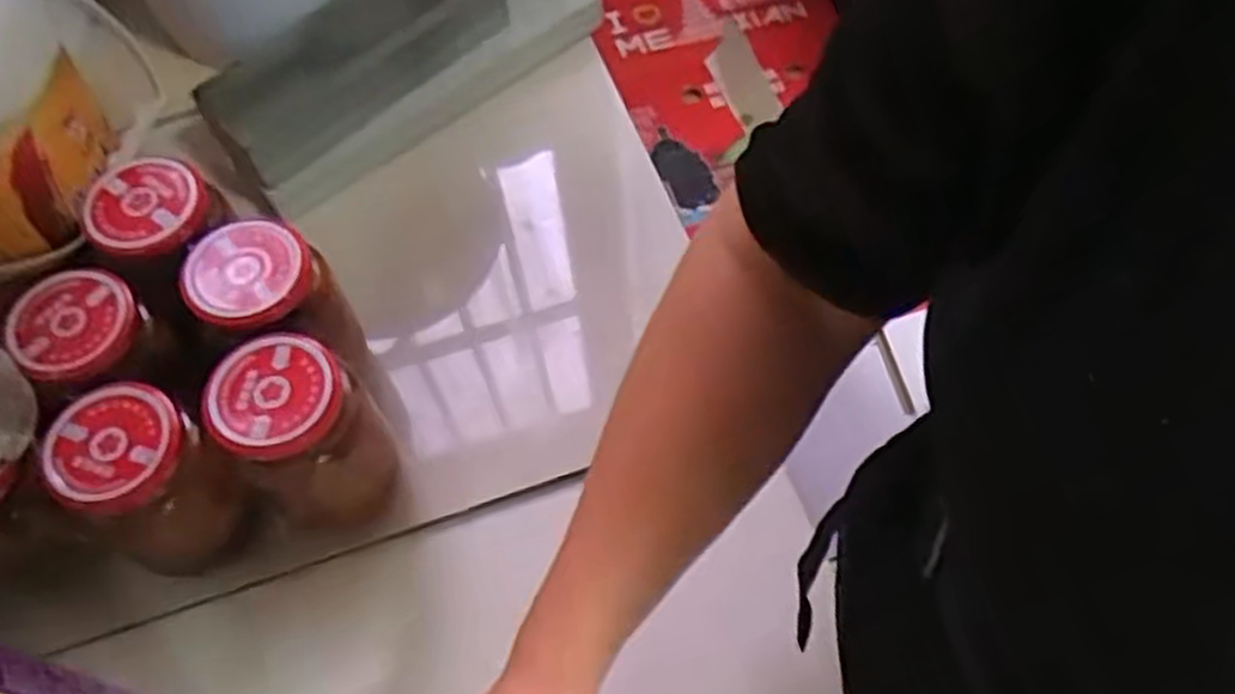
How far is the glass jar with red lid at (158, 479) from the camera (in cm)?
52.6
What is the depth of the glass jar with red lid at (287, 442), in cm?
53.6
